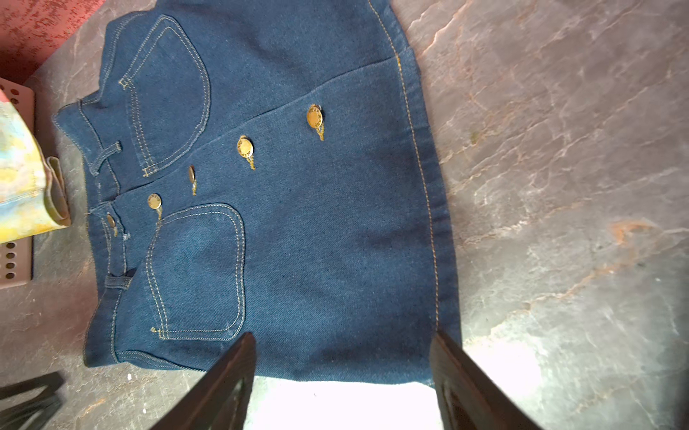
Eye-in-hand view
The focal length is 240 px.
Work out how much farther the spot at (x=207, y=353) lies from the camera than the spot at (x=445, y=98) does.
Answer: 57 mm
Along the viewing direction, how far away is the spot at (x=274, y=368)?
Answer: 217 mm
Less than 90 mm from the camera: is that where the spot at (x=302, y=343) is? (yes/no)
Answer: No
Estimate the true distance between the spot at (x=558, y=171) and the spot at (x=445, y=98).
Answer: 88 mm
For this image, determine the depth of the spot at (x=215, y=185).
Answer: 242 mm
